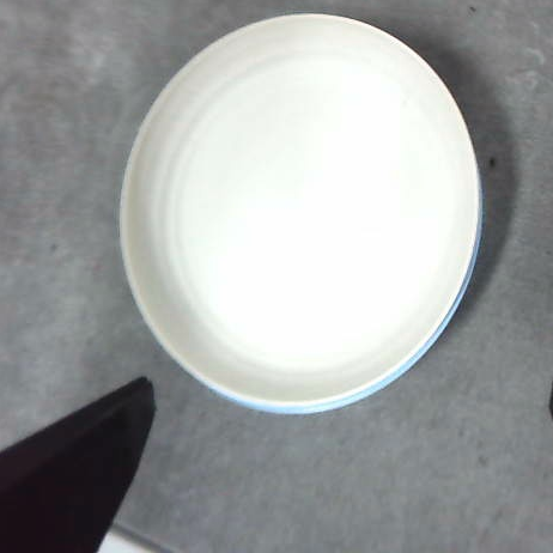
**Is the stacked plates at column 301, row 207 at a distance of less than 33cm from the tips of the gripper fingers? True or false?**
true

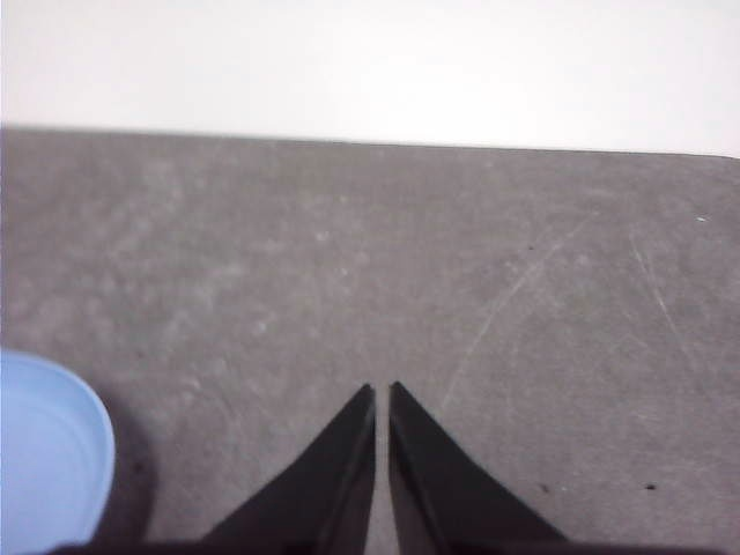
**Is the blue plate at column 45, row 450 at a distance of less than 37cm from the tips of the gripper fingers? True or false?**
true

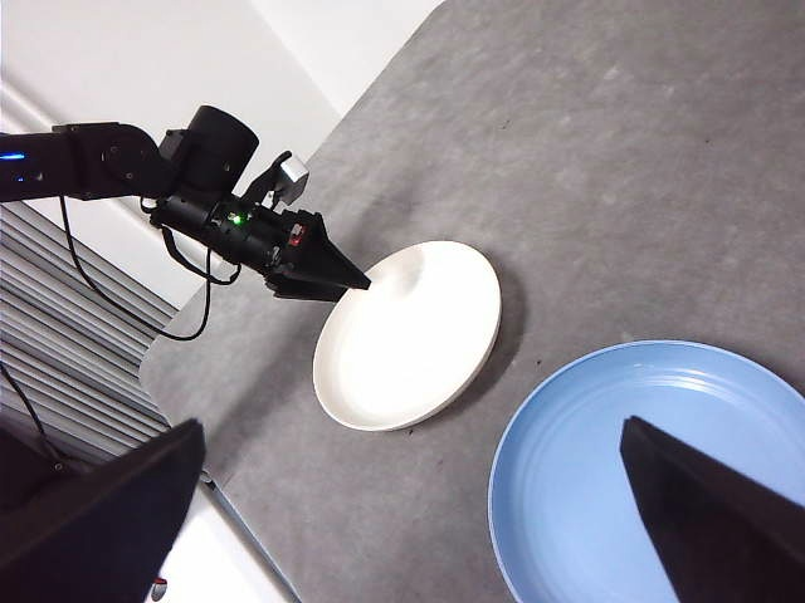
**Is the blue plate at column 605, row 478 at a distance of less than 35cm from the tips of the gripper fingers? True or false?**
true

